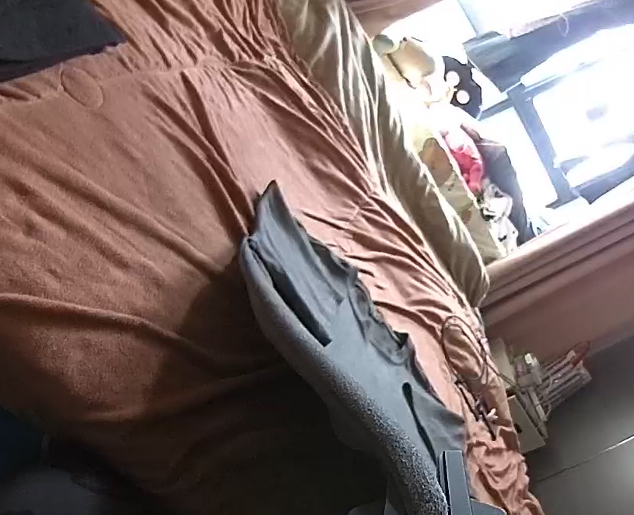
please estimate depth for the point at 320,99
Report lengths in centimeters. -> 111.7 cm
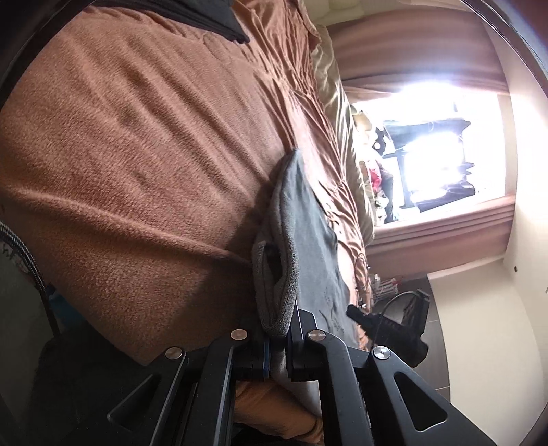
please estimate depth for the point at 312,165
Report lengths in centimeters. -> 55.5 cm
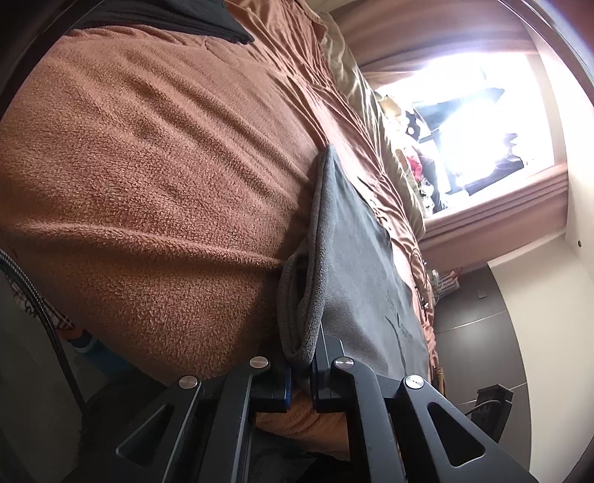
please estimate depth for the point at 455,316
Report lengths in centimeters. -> 166.3 cm
